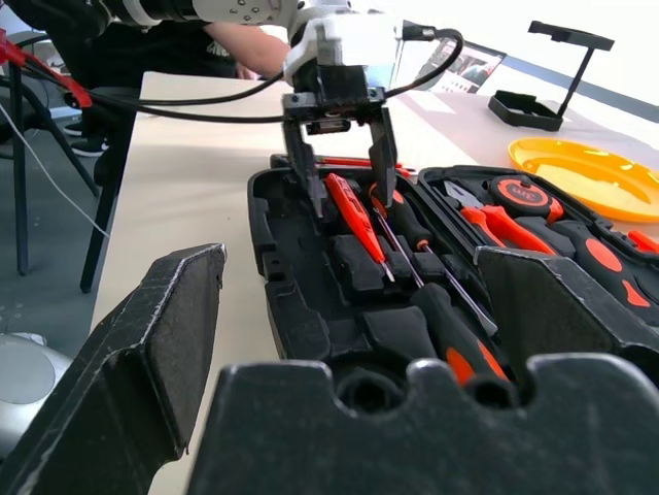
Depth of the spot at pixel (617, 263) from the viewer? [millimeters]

293 millimeters

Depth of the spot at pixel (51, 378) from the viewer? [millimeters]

341 millimeters

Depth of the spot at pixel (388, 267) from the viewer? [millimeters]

259 millimeters

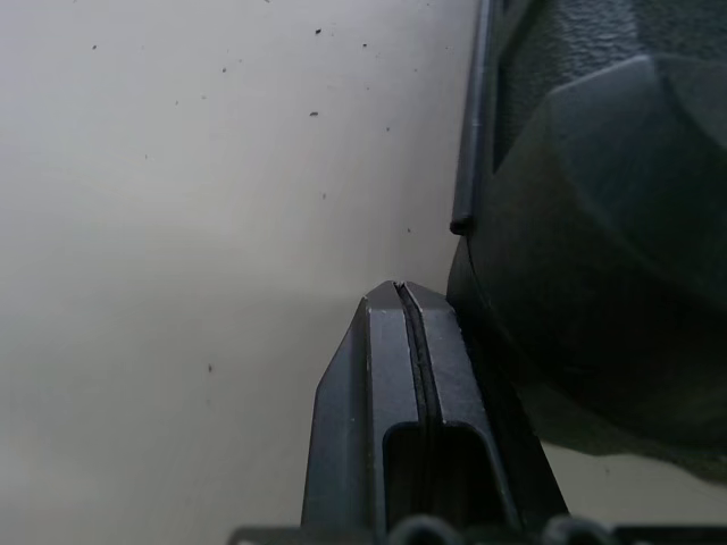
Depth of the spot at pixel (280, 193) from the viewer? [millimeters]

111 millimeters

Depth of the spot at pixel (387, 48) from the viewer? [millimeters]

119 millimeters

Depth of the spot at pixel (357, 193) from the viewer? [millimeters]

111 millimeters

